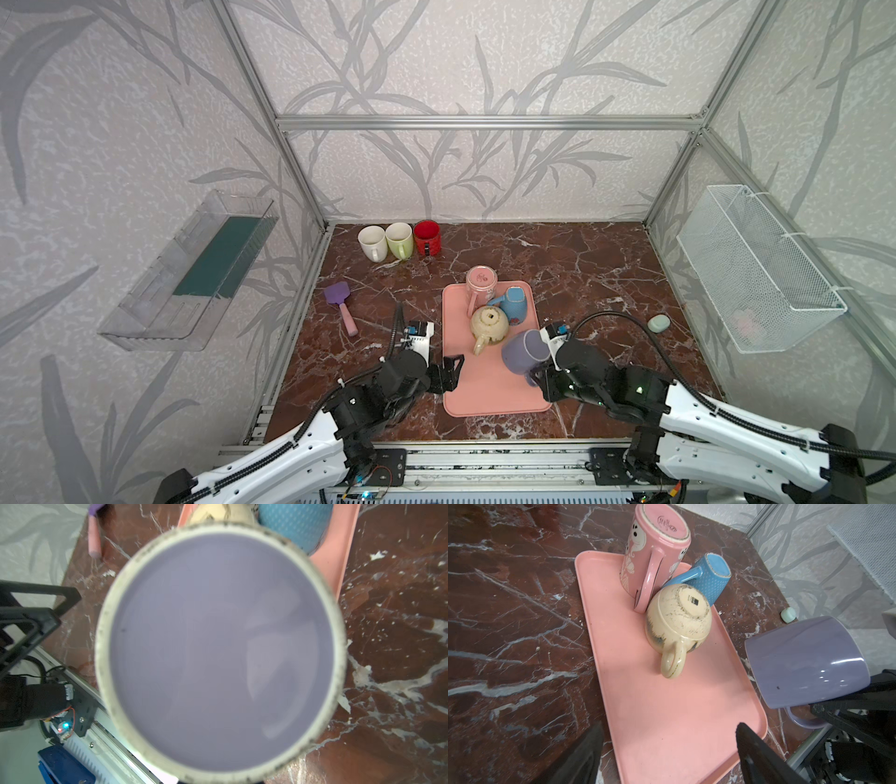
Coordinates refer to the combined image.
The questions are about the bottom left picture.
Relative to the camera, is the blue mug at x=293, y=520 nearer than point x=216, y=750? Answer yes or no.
No.
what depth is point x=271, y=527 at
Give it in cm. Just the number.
17.5
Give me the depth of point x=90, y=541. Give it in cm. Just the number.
38.8
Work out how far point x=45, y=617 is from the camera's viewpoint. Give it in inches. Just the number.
5.1
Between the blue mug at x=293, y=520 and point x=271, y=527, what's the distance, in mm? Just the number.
23
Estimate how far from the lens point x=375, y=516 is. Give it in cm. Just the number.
18.7
